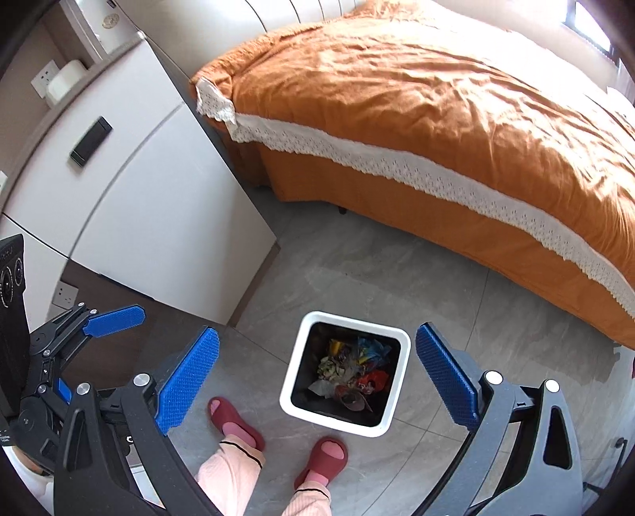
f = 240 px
Question: Who's farther from the camera here, the slippers at x=234, y=421 or the bin at x=405, y=341?
Answer: The slippers

Question: Who's farther from the camera here, the point at x=289, y=271 or the bed at x=437, y=99?
Answer: The point at x=289, y=271

Question: Who's farther from the camera here, the point at x=288, y=382 or the trash at x=353, y=373?
Answer: The trash at x=353, y=373

Question: Who's farther from the camera here, the point at x=327, y=420 or the point at x=486, y=246?
Answer: The point at x=486, y=246

Question: Who's farther from the camera here, the point at x=134, y=206 or the point at x=285, y=392?
Answer: The point at x=285, y=392

Question: Who's farther from the camera here, the white cabinet at x=159, y=199 or the point at x=150, y=112?
Answer: The white cabinet at x=159, y=199

Question: Taking depth into account, what's the distance between the trash at x=353, y=373 and the slippers at x=234, y=421? No need to be exact.
Answer: 42 cm

